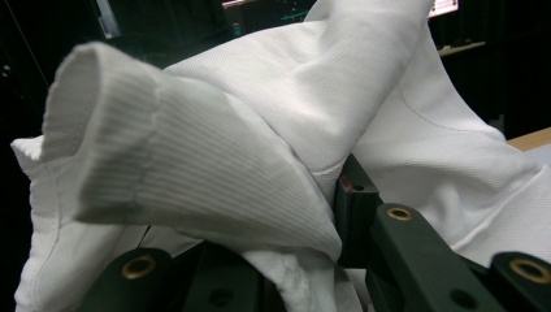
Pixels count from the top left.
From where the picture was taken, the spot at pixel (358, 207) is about 0.074m away.
